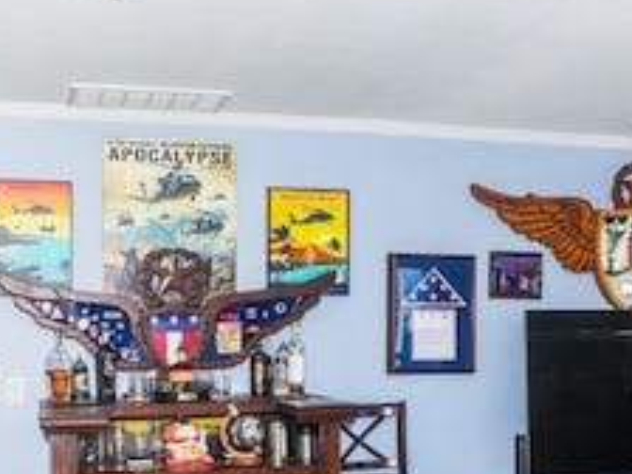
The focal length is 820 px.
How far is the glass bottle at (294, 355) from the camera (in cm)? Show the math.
Edge pixels: (297, 321), (296, 398)
Physical size ≈ 34.9 cm
Apparent size = √((297 − 296)² + (398 − 321)²) = 77 px
Depth = focal length × physical size ÷ apparent size = 820 × 34.9 ÷ 77 = 371.7 cm
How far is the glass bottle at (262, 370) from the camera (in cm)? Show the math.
Edge pixels: (261, 341), (264, 398)
Physical size ≈ 25.3 cm
Apparent size = √((264 − 261)² + (398 − 341)²) = 57 px
Depth = focal length × physical size ÷ apparent size = 820 × 25.3 ÷ 57 = 364.0 cm
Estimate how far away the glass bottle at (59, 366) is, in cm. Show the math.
Edge pixels: (56, 336), (65, 404)
Physical size ≈ 29.0 cm
Apparent size = √((65 − 56)² + (404 − 336)²) = 69 px
Depth = focal length × physical size ÷ apparent size = 820 × 29.0 ÷ 69 = 344.6 cm
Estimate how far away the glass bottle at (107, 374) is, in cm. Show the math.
Edge pixels: (106, 350), (106, 404)
Physical size ≈ 23.3 cm
Apparent size = 404 − 350 = 54 px
Depth = focal length × physical size ÷ apparent size = 820 × 23.3 ÷ 54 = 353.8 cm
